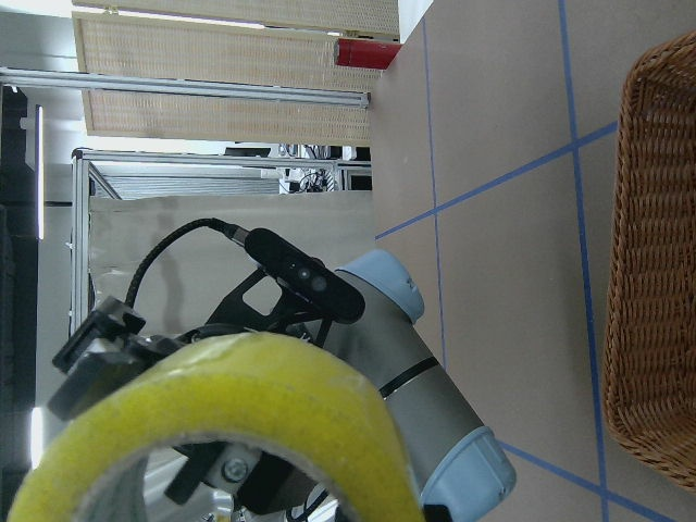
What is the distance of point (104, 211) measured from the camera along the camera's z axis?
5.838 ft

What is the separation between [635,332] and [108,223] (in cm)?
174.0

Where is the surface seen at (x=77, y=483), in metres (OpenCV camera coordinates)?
(-0.056, 0.046, 0.103)

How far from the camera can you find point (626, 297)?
1.477 ft

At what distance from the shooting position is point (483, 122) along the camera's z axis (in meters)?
0.80

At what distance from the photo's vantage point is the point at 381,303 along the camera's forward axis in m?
0.40

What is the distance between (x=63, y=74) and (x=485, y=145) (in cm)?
106.4

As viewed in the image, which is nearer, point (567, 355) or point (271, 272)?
point (271, 272)

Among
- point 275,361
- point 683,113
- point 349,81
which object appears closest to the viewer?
point 275,361

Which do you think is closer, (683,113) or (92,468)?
(92,468)

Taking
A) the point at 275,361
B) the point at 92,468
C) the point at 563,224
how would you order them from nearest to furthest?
the point at 92,468, the point at 275,361, the point at 563,224

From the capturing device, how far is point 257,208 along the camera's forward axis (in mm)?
1906

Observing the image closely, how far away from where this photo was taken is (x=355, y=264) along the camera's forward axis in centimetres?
43.6

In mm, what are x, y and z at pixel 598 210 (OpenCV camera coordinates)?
(282, -55, 565)

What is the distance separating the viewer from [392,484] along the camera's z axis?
0.355ft

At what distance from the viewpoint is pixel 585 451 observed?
0.59 meters

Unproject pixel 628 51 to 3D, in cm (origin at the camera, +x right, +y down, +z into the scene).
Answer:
(29.0, -21.5, 51.8)

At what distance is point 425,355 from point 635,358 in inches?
8.57

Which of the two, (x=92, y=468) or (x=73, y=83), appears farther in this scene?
(x=73, y=83)

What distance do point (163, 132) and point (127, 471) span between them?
6.113 feet

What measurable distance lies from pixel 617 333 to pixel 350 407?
41.3 cm

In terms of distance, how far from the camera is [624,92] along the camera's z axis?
43.7cm

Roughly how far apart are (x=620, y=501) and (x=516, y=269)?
1.033 ft
